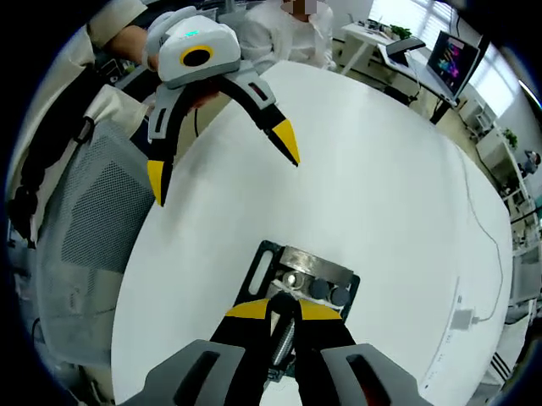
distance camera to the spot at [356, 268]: 216 mm
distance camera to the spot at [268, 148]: 269 mm
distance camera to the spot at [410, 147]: 297 mm
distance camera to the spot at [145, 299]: 186 mm
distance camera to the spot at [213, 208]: 234 mm
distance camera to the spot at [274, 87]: 331 mm
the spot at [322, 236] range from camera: 228 mm
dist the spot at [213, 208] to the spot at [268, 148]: 125 mm
